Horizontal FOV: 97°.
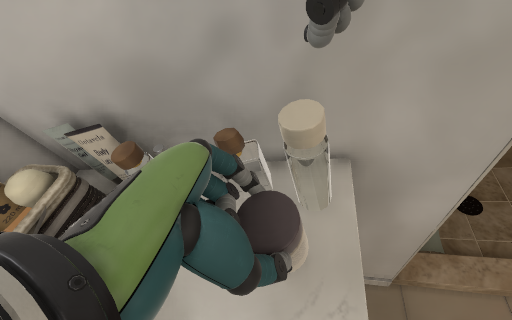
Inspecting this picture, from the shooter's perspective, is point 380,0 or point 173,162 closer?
point 173,162

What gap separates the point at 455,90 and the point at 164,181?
29.2 centimetres

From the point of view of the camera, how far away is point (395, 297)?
36.04 inches

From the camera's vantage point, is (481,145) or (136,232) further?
(481,145)

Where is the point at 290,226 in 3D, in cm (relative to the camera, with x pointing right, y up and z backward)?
(2.6, -5.1, -17.4)

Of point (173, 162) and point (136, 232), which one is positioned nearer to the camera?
point (136, 232)

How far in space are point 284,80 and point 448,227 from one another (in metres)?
1.14

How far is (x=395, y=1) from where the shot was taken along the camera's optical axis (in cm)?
18.2

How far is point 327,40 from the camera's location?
0.372 ft

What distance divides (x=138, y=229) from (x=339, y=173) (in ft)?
0.99

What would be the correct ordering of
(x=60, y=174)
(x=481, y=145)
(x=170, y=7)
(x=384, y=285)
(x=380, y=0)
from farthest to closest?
(x=384, y=285), (x=60, y=174), (x=481, y=145), (x=170, y=7), (x=380, y=0)

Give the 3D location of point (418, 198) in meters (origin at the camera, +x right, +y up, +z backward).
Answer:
(0.290, -0.069, -0.404)

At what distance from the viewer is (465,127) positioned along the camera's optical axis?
26.9 centimetres

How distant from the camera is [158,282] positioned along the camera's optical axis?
72 mm

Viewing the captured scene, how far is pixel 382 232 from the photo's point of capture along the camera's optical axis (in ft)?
1.79

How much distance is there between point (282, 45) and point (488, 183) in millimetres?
1337

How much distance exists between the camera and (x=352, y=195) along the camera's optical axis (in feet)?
1.00

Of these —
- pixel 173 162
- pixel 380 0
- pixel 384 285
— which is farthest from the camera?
pixel 384 285

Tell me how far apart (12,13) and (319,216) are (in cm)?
41.7

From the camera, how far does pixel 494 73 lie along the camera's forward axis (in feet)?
0.70

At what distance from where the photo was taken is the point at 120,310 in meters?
0.06

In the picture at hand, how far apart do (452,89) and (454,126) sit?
0.06m

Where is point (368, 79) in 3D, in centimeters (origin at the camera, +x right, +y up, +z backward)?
(11.9, 8.5, -23.9)
